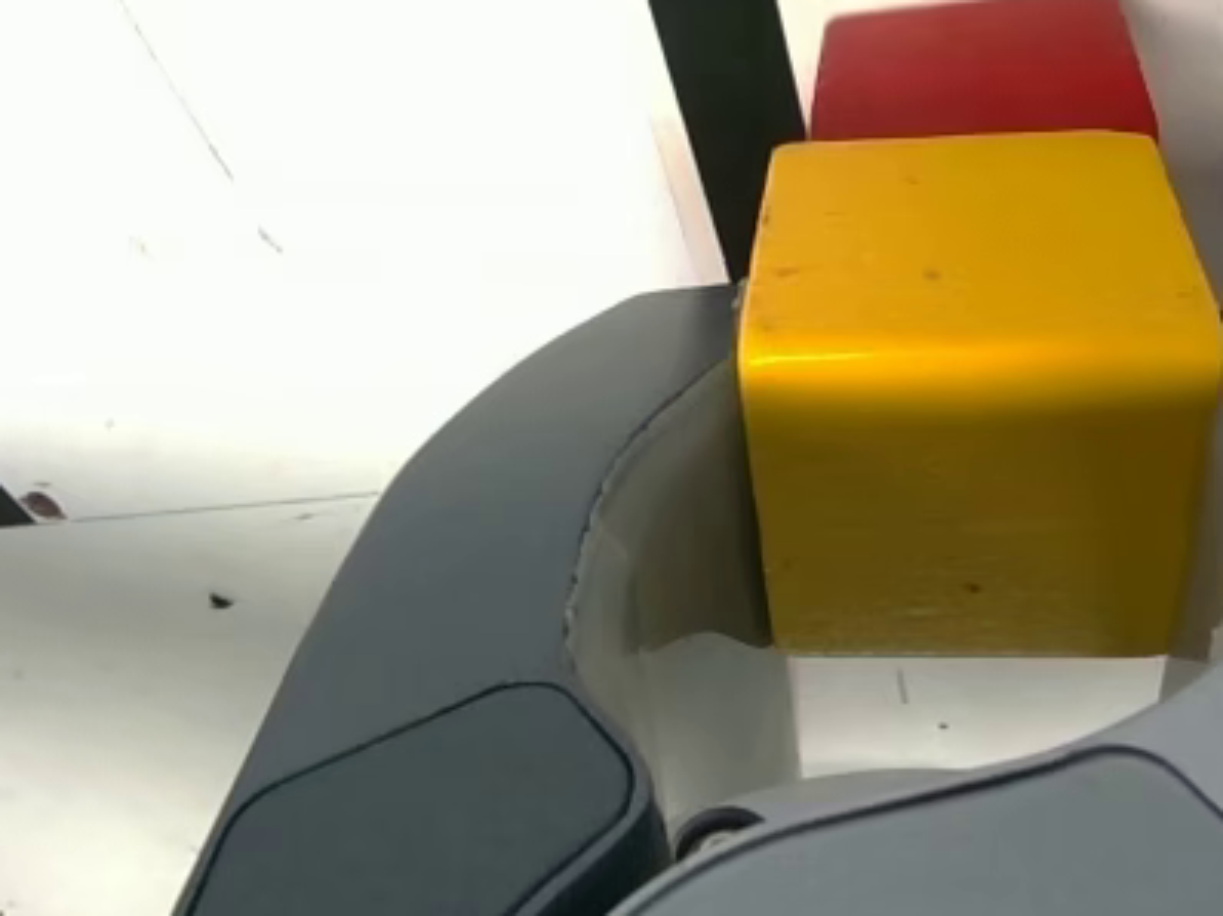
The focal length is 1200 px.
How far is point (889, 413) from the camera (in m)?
0.098
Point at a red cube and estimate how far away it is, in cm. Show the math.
Position in the image: (978, 63)
Endpoints: (818, 63), (1141, 63)
Span in pixels = 1141 − 818 = 323 px
Physical span ≈ 4.2 cm
Depth = focal length × physical span / span in pixels = 1200 × 4.2 / 323 = 15.6 cm
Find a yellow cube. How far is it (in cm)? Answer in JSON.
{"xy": [984, 382], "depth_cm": 9.6}
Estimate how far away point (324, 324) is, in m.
0.216
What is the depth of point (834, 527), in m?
0.106
